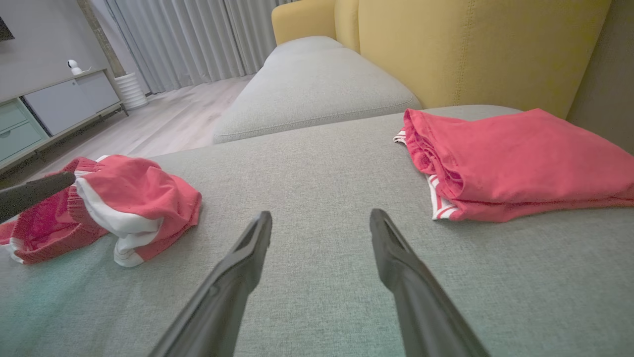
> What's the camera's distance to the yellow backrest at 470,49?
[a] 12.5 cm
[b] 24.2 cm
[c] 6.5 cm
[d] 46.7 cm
[d]
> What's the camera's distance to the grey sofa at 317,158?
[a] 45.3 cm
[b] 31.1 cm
[b]
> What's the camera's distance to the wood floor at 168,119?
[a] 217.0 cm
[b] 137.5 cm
[a]
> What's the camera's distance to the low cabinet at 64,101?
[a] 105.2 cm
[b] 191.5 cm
[b]
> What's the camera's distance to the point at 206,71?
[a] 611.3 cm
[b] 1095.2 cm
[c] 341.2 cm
[c]
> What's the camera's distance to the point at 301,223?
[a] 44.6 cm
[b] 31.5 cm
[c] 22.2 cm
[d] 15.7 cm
[c]
